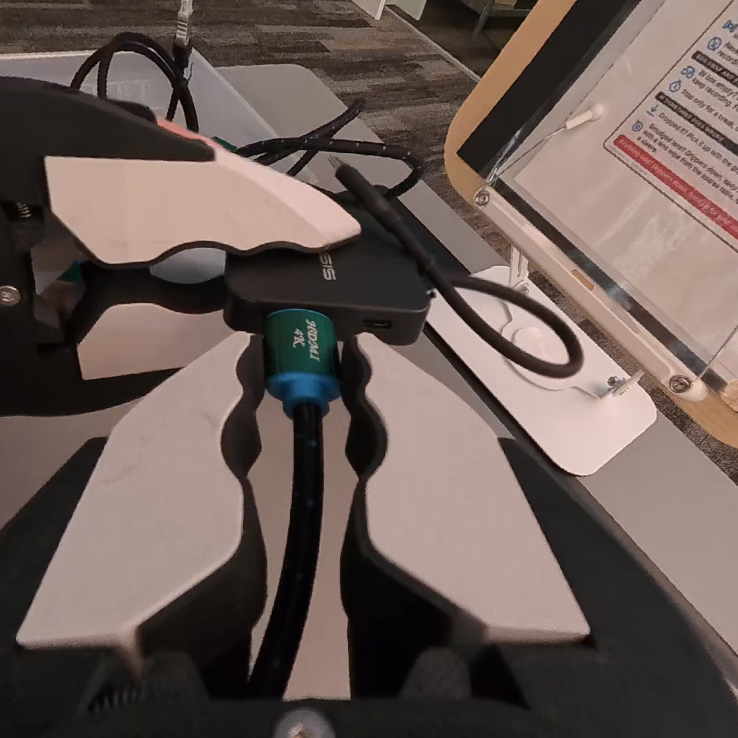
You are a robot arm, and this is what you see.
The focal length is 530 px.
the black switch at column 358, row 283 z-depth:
16 centimetres
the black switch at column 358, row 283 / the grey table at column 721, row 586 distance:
46 centimetres
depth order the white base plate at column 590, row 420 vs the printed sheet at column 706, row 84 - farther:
the white base plate
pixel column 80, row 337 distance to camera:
14 centimetres
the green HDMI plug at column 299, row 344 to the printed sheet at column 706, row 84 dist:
36 centimetres
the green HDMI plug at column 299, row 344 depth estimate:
13 centimetres
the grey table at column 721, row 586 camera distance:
46 centimetres
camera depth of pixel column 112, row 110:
12 centimetres
